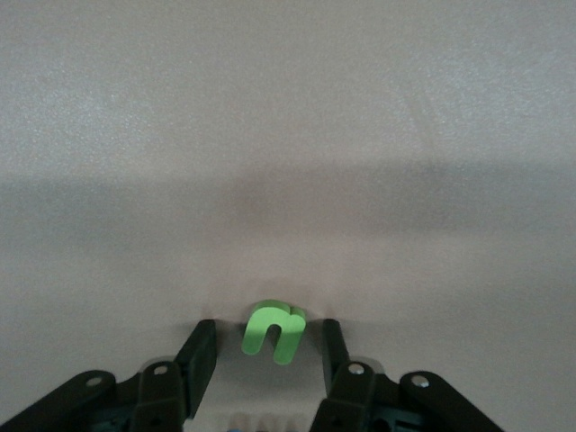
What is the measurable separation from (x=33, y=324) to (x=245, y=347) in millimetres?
93

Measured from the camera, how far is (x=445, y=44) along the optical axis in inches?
5.18

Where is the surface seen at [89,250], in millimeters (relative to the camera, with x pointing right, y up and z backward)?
(-84, -13, -144)

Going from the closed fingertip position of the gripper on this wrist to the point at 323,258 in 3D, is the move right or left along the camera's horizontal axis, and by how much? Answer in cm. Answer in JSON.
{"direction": "right", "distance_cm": 2.4}

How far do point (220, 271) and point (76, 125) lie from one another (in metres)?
0.081

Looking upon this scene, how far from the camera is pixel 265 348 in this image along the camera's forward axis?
153 millimetres

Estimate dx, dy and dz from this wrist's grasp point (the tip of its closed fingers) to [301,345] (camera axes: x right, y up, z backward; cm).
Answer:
(1.5, 0.7, 1.2)

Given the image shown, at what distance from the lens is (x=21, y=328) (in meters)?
0.150

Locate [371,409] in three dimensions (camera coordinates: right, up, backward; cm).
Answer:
(2.3, -5.3, -9.8)

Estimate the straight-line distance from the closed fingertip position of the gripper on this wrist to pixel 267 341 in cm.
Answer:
1.5

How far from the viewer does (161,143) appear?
0.137 m

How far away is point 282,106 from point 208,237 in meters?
0.060

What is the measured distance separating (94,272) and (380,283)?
0.397 ft

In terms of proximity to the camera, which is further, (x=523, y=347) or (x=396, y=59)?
(x=523, y=347)

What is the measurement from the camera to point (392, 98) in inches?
5.31

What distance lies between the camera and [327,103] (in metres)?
0.135

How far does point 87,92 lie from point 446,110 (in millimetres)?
140

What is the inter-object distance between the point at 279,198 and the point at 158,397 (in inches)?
3.16

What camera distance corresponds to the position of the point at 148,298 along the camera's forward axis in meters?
0.148

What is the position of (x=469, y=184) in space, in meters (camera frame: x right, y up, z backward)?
(0.073, 0.014, -0.141)

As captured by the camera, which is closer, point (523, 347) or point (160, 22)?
point (160, 22)

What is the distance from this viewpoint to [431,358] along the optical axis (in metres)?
0.155

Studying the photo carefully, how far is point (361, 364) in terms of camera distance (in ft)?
0.387

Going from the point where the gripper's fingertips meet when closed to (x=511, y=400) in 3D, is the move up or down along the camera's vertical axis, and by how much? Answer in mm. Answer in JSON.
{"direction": "down", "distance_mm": 21}
